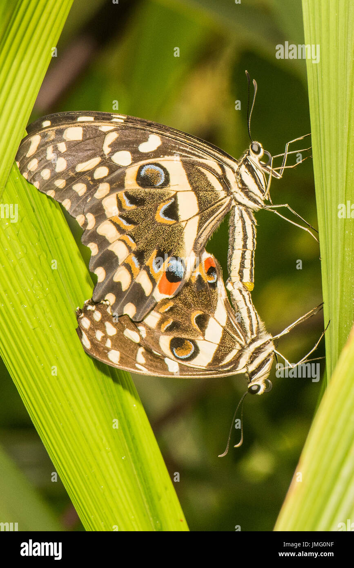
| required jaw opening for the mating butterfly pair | 2.5 in |
